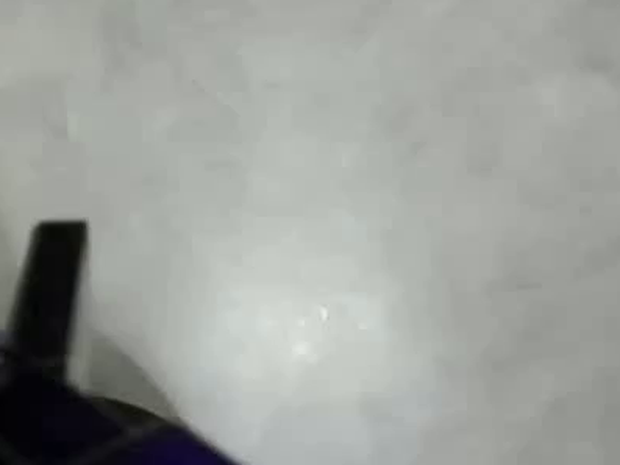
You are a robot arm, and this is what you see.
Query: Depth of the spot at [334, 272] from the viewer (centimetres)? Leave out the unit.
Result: 57.6
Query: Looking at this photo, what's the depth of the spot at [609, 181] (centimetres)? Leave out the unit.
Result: 58.5
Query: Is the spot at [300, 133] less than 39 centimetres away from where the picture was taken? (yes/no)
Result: no
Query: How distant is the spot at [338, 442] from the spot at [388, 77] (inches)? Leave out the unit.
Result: 7.5
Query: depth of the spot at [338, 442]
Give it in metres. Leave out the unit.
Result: 0.604
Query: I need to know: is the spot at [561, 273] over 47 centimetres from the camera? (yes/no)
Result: yes
